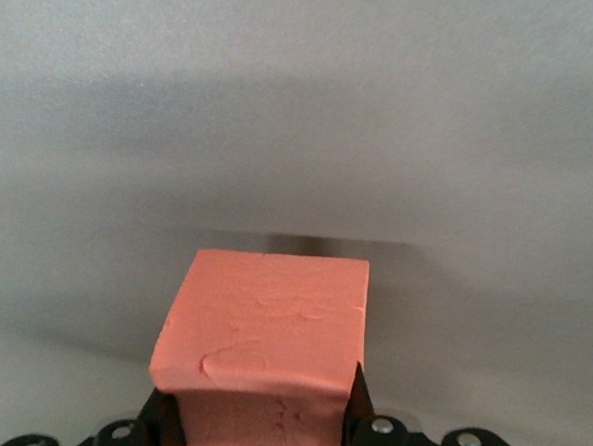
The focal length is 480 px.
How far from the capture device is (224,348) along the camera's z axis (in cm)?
13.0

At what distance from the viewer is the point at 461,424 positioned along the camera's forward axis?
0.22 m

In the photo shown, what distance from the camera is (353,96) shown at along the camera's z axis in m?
0.18

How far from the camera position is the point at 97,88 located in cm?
20.8

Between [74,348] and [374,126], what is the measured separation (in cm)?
19.8

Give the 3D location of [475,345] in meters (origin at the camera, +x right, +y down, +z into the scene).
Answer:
(0.078, 0.053, 0.207)

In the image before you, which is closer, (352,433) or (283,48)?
(352,433)

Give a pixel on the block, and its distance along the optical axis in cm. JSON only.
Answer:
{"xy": [262, 344], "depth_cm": 13.2}

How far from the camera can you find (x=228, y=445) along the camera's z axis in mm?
137

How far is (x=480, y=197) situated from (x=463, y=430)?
0.10 meters

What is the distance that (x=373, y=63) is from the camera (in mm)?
179

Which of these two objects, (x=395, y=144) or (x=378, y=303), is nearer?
(x=395, y=144)

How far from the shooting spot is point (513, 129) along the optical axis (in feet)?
0.58

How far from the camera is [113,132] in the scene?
0.21 m

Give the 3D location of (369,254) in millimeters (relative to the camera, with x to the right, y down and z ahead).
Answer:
(31, 13, 203)

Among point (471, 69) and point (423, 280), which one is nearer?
point (471, 69)

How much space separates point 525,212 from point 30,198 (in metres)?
0.23

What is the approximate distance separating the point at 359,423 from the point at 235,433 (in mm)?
36
